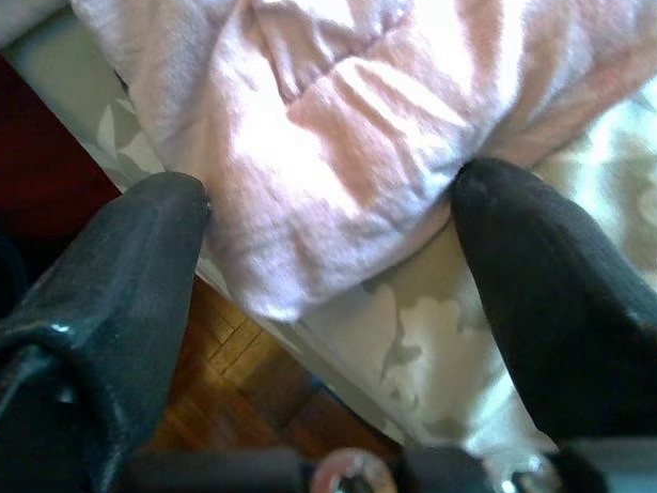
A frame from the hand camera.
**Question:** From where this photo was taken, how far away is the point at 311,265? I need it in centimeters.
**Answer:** Maybe 9.3 centimeters.

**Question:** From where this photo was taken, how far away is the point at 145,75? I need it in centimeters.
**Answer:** Maybe 10.0 centimeters.

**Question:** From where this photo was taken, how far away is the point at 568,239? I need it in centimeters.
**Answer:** Maybe 6.5 centimeters.

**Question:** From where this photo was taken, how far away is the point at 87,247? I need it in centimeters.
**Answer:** Maybe 6.2 centimeters.

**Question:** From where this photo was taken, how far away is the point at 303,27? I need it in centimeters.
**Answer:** Maybe 8.7 centimeters.

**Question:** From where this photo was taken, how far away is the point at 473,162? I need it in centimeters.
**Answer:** Maybe 9.1 centimeters.

